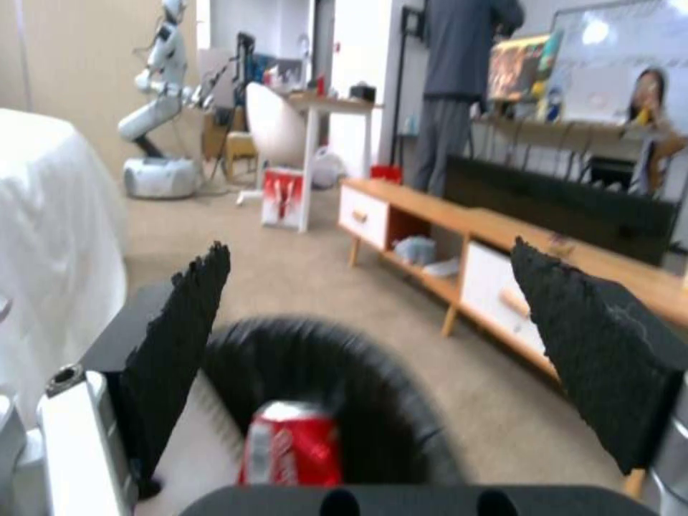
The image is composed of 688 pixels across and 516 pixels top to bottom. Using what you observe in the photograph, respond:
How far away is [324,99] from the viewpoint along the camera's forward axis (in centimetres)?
250.4

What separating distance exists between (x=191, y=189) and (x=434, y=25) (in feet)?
7.217

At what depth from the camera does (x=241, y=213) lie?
9.166ft

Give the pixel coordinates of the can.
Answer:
(290, 451)

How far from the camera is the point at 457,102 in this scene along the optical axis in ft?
7.303

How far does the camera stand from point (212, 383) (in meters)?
0.261

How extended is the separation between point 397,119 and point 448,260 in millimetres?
2401

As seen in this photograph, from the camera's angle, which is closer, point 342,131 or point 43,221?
point 43,221

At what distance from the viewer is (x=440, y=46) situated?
2.302 m

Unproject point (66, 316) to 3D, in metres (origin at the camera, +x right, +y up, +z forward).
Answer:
(-0.612, -0.098, 0.764)

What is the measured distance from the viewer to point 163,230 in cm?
228.5

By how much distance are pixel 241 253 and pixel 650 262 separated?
1.832m

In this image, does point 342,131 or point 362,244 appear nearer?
point 362,244

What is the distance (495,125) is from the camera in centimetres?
269.4

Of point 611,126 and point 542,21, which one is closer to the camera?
point 611,126

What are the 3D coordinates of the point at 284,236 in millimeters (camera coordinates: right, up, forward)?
(-414, 109, 2401)

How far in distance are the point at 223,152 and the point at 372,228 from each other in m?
2.683

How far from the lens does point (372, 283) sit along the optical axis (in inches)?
73.80
